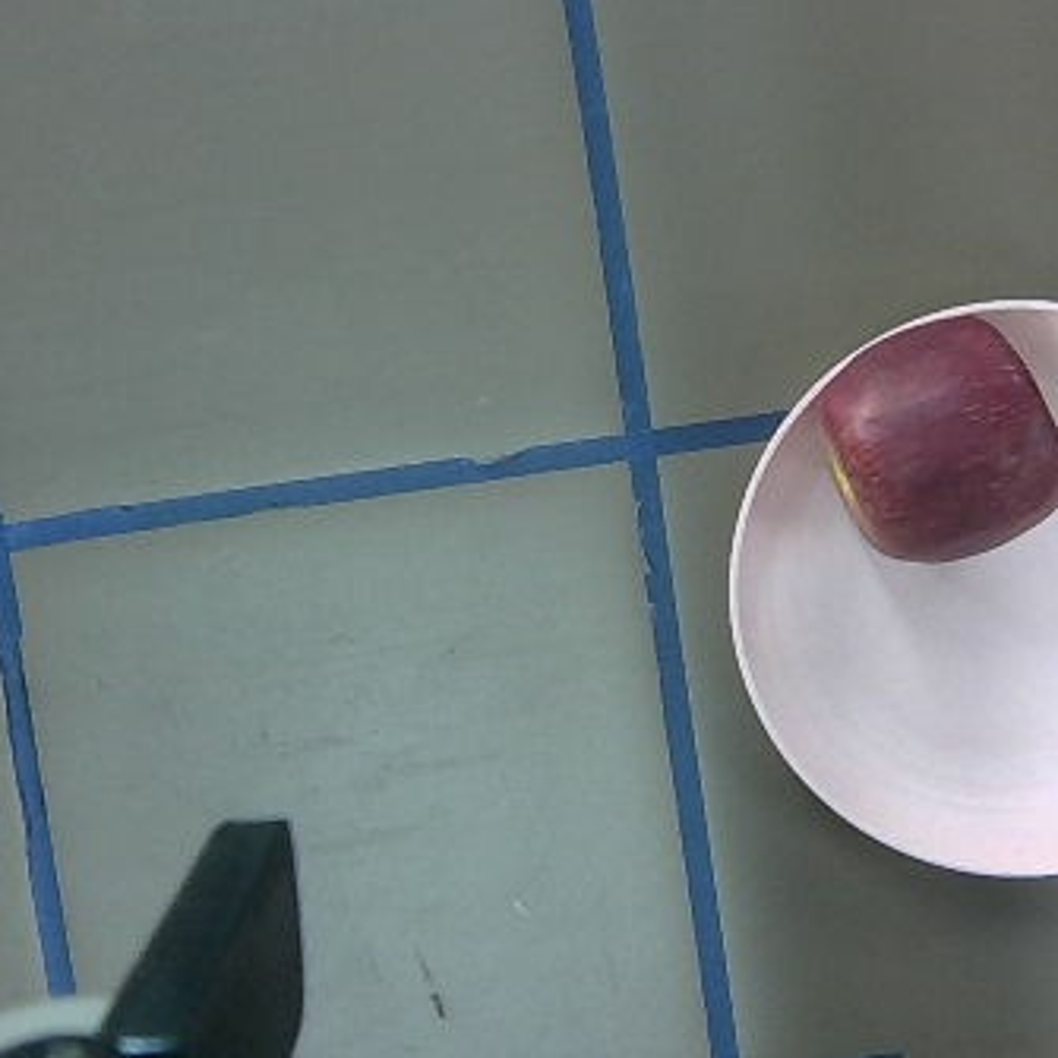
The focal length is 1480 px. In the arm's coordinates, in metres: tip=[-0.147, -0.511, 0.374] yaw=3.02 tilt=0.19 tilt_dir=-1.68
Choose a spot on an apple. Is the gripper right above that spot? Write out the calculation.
Apple: pixel (939, 424)
Spot straight below the gripper: (692, 590)
Gap right in the picture ≈ 0.075 m
Gap up in the picture ≈ 0.056 m
Picture right, in the arm's axes = (cos(yaw), sin(yaw)) = (cos(3.02), sin(3.02)) = (-0.993, 0.121)
Picture up, in the arm's axes = (-sin(yaw), cos(yaw)) = (-0.121, -0.993)
Move = gap right × picture right + gap up × picture up = 0.075 × (-0.993, 0.121) + 0.056 × (-0.121, -0.993) = (-0.081, -0.047) m
New position = tip + move = (-0.147, -0.511) + (-0.081, -0.047) = (-0.228, -0.558) m
Distance to move = √((-0.081)² + (-0.047)²) = 0.094 m
Lined up (within 0.02 m)? 0.094 ≥ 0.02, so no
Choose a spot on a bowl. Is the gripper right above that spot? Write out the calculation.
Bowl: pixel (1018, 709)
Spot straight below the gripper: (692, 590)
Gap right in the picture ≈ 0.115 m
Gap up in the picture ≈ -0.042 m
Picture right, in the arm's axes = (cos(yaw), sin(yaw)) = (cos(3.02), sin(3.02)) = (-0.993, 0.121)
Picture up, in the arm's axes = (-sin(yaw), cos(yaw)) = (-0.121, -0.993)
Move = gap right × picture right + gap up × picture up = 0.115 × (-0.993, 0.121) + (-0.042) × (-0.121, -0.993) = (-0.109, 0.056) m
New position = tip + move = (-0.147, -0.511) + (-0.109, 0.056) = (-0.256, -0.455) m
Distance to move = √((-0.109)² + 0.056²) = 0.123 m
Lined up (within 0.02 m)? 0.123 ≥ 0.02, so no
